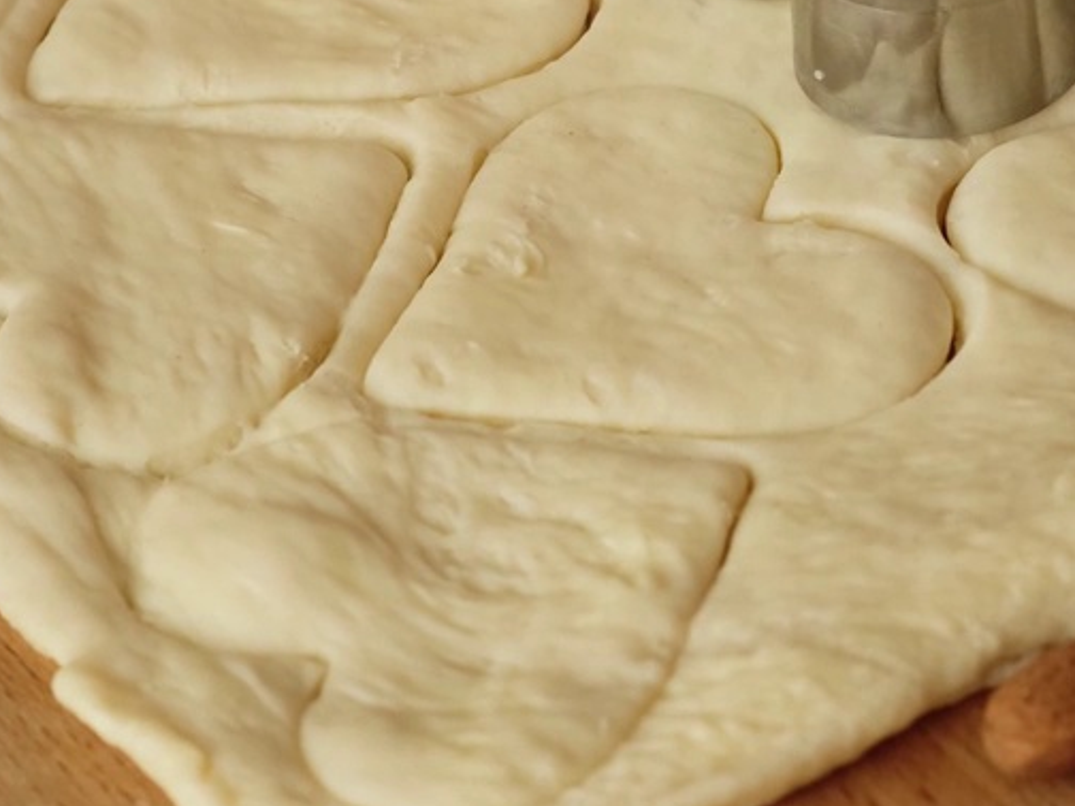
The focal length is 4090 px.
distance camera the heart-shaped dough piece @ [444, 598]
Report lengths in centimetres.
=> It's about 32.7 cm away.
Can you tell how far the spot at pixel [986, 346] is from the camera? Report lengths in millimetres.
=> Roughly 347 mm.
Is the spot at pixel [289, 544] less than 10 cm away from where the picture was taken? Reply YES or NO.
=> NO
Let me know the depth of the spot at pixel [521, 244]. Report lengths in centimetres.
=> Looks like 35.0 cm.
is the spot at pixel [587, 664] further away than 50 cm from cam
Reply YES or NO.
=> NO
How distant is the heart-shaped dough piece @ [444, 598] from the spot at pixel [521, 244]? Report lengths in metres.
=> I'd say 0.036 m.
